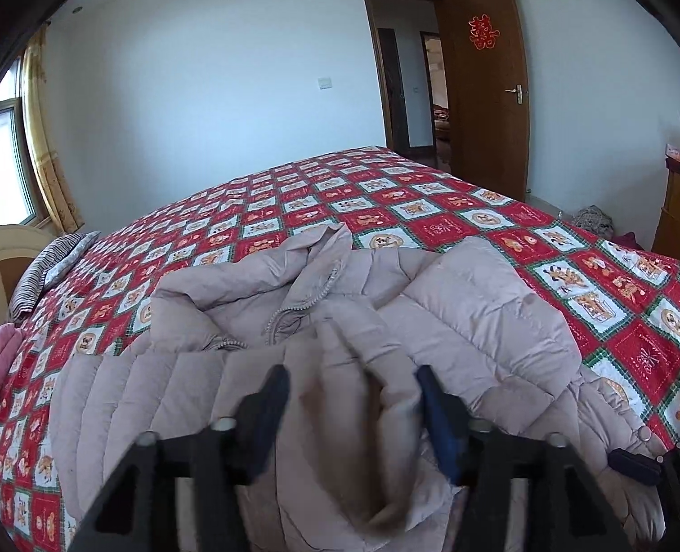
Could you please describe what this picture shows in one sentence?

A puffy light grey-beige jacket lies on a bed with a red patterned cover, with dark gripper parts in the foreground.

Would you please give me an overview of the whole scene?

This is a bedroom with pale walls, a curtained window on the left and a brown door at the back. A quilted grey-beige jacket is spread on a bed covered in a red, white and green patterned fabric. Two dark, blurry grippers reach in from the bottom of the view.

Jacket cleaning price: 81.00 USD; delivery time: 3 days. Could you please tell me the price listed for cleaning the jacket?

The listed price is 81.00 USD.

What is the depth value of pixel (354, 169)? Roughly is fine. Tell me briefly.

Measured from the camera, pixel (354, 169) is 32 inches away.

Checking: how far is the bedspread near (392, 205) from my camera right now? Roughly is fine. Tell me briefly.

The bedspread near (392, 205) lies at roughly 21 inches from the camera.

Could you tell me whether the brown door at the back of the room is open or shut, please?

The door is open.

